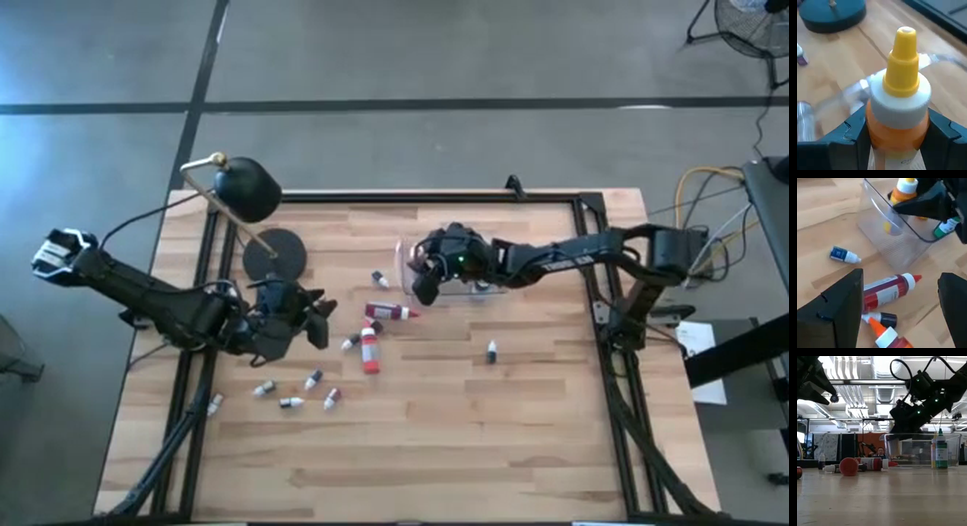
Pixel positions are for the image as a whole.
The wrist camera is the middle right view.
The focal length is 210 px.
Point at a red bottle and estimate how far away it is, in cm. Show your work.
Pixel: (889, 289)
Endpoints: (885, 278), (894, 299)
Size in the image = √((894 − 885)² + (299 − 278)²) = 23 px
Actual size ≈ 3.4 cm
Distance from the camera = focal length × actual size ÷ size in the image = 210 × 3.4 ÷ 23 = 31.0 cm
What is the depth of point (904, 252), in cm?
35.7
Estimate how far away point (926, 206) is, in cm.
30.5
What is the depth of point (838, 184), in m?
0.483
